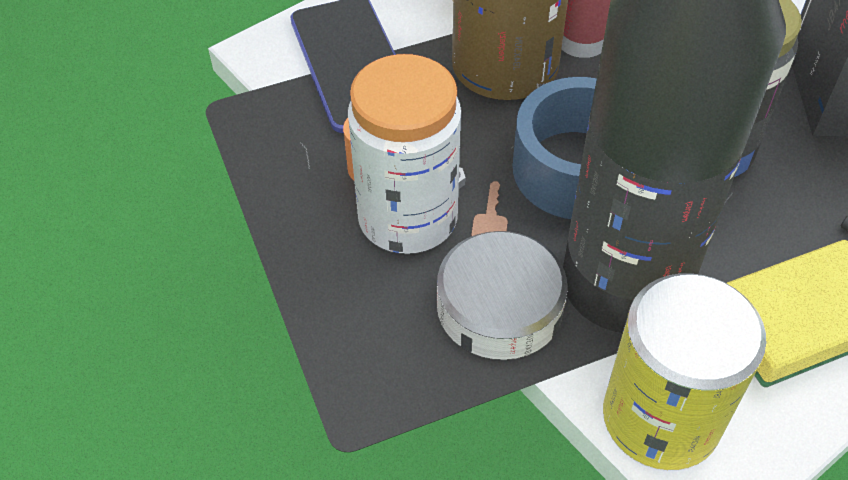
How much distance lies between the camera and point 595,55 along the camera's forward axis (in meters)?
0.822

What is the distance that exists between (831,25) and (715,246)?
0.189 meters

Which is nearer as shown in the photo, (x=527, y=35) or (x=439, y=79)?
(x=439, y=79)

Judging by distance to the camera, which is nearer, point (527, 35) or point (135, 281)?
point (527, 35)

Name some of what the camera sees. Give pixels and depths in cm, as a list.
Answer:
- key [490,215]: 71.8 cm
- can [501,295]: 63.8 cm

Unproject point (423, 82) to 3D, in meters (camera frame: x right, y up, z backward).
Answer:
(0.000, 0.098, -0.620)

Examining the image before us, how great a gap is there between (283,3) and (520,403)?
910 millimetres

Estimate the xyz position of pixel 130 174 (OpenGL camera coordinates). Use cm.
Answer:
(-46.8, 10.4, -158.5)

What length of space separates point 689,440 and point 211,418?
88.4 cm

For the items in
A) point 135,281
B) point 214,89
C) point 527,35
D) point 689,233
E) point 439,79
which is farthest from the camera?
point 214,89

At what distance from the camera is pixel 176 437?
1310 millimetres

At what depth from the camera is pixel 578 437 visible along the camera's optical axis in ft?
2.067

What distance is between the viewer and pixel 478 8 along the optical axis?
72.2 centimetres

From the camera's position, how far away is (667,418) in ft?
1.804

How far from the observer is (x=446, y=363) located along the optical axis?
0.649 meters

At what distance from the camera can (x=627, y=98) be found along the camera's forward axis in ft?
1.667

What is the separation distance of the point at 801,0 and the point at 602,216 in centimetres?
40.6

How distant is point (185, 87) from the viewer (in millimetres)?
1702
